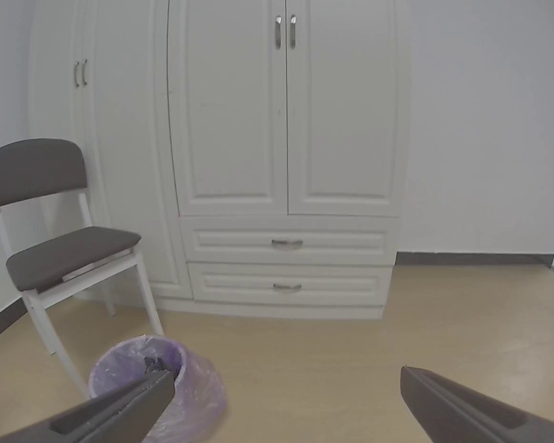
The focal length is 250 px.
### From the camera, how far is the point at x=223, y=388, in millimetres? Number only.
505

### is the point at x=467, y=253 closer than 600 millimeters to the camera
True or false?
False.

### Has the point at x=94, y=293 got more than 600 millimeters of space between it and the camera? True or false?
True.

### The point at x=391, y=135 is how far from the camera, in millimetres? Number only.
738

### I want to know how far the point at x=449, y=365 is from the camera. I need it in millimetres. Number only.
652

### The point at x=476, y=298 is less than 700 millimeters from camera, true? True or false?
False.

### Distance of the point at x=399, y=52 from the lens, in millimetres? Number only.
660

